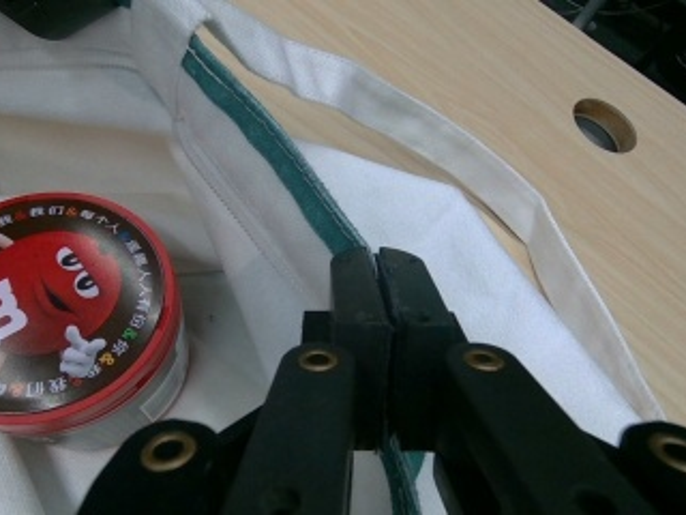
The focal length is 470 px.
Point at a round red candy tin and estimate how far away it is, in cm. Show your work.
Location: (39, 346)
Edge pixels: (23, 434), (68, 193)
Size in pixels = √((68 - 23)² + (434 - 193)²) = 245 px
Real size ≈ 6.5 cm
Depth = focal length × real size / size in pixels = 470 × 6.5 / 245 = 12.5 cm
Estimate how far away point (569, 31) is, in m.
0.374
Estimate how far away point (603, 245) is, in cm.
27.6
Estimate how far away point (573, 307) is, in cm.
25.0
